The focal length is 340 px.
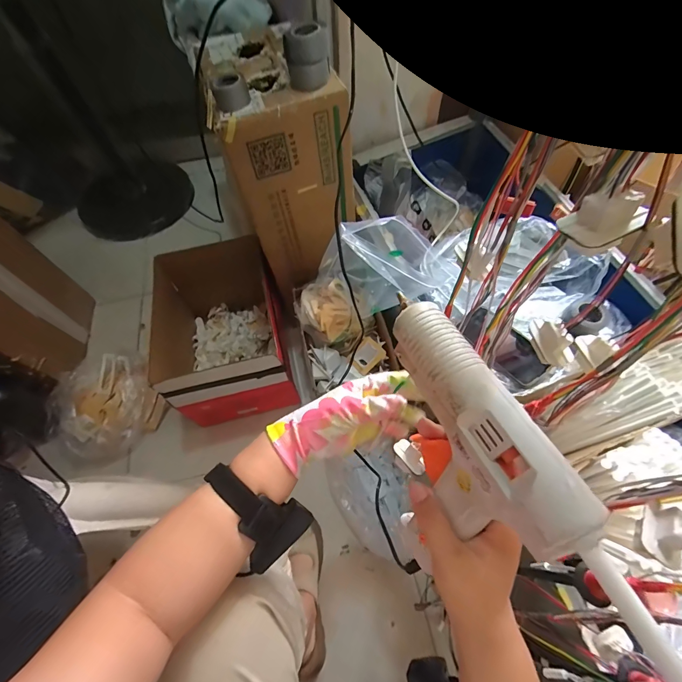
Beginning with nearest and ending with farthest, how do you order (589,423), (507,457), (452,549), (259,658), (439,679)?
(507,457)
(452,549)
(439,679)
(259,658)
(589,423)

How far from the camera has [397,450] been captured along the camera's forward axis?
0.299 m

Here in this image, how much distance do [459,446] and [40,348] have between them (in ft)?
3.374

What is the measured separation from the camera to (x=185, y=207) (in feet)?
4.322

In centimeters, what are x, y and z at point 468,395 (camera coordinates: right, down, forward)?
(7.9, 3.3, 21.0)

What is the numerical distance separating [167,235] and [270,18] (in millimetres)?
791

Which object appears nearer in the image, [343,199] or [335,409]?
[335,409]

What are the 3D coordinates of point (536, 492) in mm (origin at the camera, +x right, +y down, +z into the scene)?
(101, 78, 175)

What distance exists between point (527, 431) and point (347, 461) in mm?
632

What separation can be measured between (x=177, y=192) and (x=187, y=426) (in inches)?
37.89

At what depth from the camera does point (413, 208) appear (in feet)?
2.846

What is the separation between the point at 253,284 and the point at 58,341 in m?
0.519

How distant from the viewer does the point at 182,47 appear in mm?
911

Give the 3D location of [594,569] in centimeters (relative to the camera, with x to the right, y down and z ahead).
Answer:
(12.5, 11.3, 16.7)

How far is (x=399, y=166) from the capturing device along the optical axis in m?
0.767

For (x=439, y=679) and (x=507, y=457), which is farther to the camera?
(x=439, y=679)

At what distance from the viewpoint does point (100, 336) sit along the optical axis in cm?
96.0

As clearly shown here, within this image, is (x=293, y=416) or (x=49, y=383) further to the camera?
(x=49, y=383)

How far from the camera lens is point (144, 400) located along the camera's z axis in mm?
865

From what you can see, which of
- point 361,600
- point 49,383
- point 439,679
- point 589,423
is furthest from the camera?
point 49,383

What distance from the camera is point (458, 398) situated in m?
0.213

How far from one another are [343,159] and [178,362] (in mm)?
551

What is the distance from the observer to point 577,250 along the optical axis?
669 millimetres
